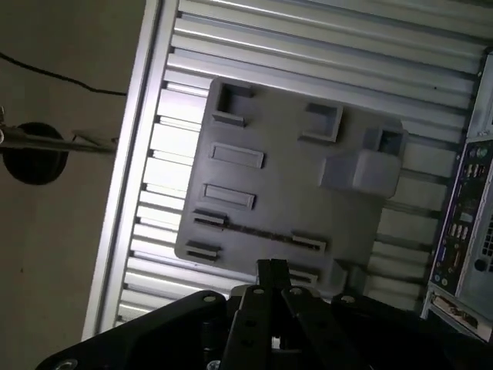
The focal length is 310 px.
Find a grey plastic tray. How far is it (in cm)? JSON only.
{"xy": [259, 202], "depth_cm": 33.8}
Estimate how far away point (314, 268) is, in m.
0.34
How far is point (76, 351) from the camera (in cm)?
7.9
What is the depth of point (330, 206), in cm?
33.8
